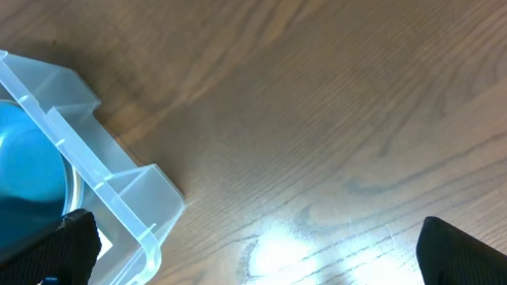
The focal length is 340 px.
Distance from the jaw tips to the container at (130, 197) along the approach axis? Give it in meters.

0.181 m.

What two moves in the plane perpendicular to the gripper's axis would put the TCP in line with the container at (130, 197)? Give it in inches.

4.6 in left; 5.0 in down.

